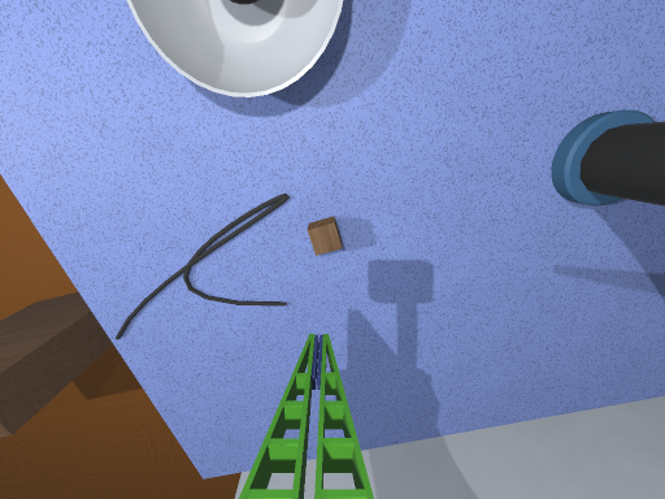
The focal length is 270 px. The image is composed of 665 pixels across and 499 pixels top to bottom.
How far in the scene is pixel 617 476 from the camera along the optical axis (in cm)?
43.8

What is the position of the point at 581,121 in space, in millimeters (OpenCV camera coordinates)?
(247, -127, 269)

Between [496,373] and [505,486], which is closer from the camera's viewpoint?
[496,373]

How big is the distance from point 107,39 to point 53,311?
1446 mm

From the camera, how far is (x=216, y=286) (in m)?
0.329

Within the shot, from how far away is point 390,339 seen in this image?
36.0cm

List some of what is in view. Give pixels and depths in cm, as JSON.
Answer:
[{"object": "cube", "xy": [325, 235], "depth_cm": 27.7}]

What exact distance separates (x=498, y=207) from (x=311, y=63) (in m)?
0.239

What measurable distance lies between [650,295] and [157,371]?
2.138 feet

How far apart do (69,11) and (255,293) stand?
307 mm

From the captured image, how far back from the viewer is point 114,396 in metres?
1.627

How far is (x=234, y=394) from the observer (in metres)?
0.391

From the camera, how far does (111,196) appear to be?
289 mm

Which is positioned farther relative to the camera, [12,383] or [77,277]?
[12,383]

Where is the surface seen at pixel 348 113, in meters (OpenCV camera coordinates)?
(0.016, -0.132, 0.264)

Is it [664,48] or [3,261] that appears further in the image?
[3,261]

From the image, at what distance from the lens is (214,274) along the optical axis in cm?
32.3

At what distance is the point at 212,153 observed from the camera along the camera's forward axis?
0.275 m
